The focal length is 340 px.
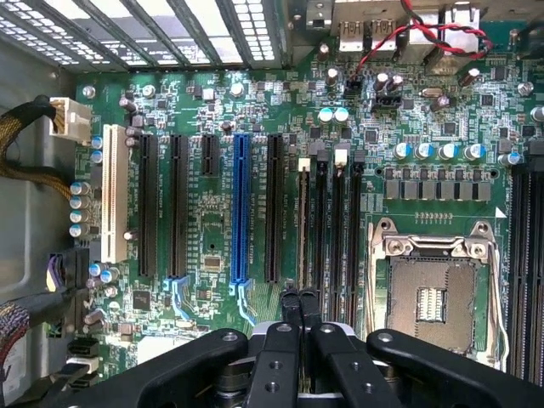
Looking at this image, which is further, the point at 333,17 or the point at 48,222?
the point at 48,222

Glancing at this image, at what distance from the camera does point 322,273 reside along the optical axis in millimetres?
204

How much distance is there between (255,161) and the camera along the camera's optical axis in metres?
0.211

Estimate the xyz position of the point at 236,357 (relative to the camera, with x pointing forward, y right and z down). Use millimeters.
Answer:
(99, -10, 44)

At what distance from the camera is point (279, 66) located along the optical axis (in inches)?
8.11

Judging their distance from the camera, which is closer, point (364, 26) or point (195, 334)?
point (364, 26)

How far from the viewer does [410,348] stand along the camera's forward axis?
97mm

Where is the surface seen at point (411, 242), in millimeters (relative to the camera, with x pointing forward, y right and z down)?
(197, 83, 21)

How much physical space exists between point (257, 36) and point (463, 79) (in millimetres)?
121

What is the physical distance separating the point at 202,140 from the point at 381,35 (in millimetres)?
119

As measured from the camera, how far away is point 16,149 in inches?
7.29

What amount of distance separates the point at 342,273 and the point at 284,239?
0.041 meters

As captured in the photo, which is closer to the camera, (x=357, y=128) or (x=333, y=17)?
(x=333, y=17)

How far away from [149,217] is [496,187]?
21.1 centimetres

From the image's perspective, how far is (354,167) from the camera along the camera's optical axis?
0.192 metres

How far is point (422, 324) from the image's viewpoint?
19.9 centimetres

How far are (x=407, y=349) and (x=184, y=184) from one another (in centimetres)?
16.1

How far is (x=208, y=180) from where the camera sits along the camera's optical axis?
21.4cm

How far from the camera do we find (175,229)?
20.9cm

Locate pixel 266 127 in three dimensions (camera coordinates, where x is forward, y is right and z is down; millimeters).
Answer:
(210, -3, -50)

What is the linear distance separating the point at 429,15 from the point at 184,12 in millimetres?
124
